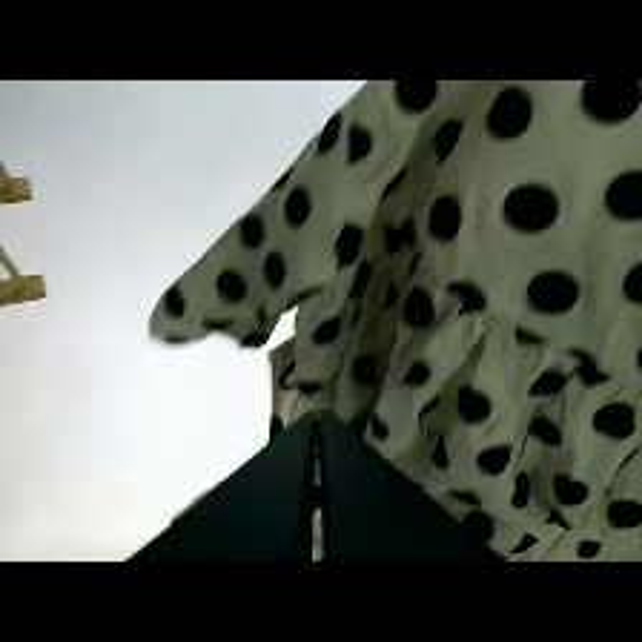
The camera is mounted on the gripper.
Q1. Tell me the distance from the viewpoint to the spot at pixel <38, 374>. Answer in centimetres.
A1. 59.2 centimetres

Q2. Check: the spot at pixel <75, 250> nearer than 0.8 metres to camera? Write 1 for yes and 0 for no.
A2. 1

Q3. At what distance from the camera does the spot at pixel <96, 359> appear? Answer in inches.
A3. 23.7 inches

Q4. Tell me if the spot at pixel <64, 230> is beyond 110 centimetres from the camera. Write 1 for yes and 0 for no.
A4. 0

